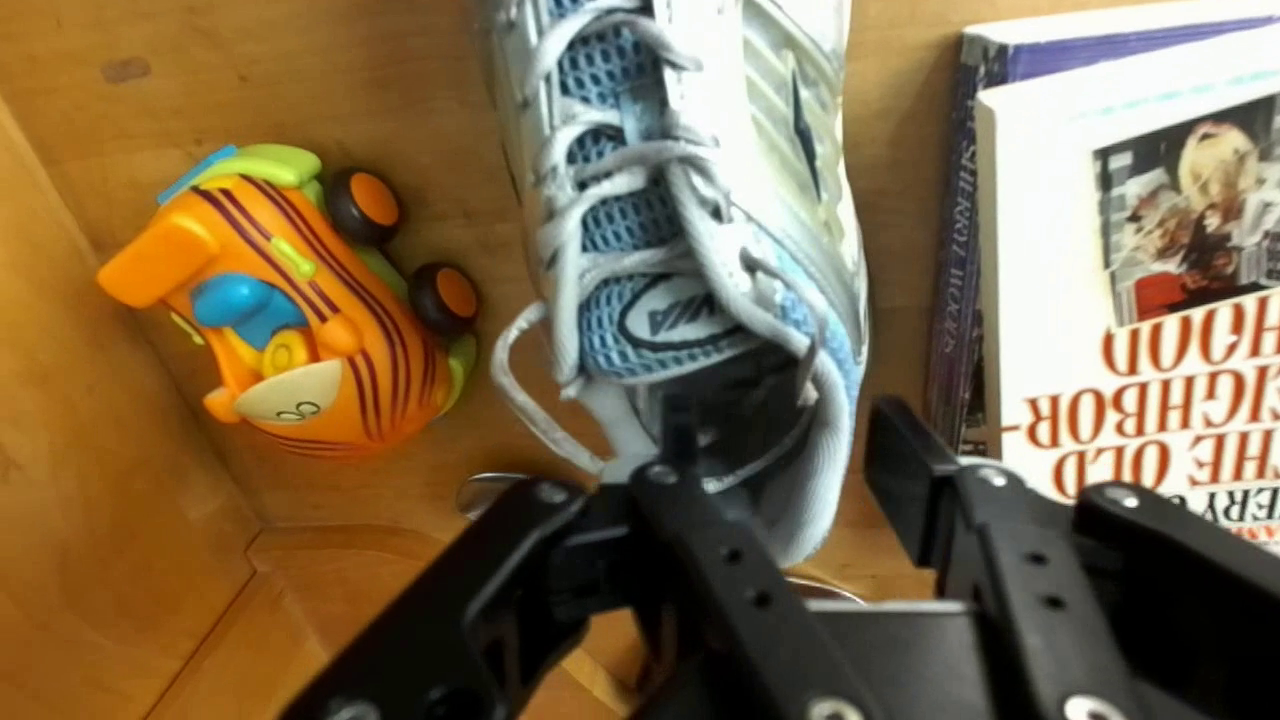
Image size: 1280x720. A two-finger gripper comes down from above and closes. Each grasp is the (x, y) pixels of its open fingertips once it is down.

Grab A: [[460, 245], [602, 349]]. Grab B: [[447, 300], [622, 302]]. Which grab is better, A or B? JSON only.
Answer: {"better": "A", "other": "blocked"}

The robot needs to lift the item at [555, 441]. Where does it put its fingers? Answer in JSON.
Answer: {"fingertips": [[488, 223], [593, 457]]}

